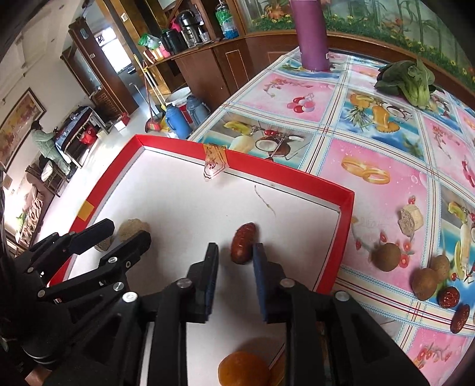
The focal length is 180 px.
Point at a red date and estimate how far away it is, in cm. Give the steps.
Position in the image: (242, 243)
Edge pixels: (239, 264), (246, 223)
Size in the image = sqrt((246 - 239)^2 + (264 - 223)^2) = 42 px
Physical size: about 3.1 cm
Distance from the camera = focal length * physical size / size in the image = 180 * 3.1 / 42 = 13.3 cm
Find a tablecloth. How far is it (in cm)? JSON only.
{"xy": [383, 154], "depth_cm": 14.5}
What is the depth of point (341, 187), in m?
0.112
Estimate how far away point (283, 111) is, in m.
0.223
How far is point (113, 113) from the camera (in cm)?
282.7
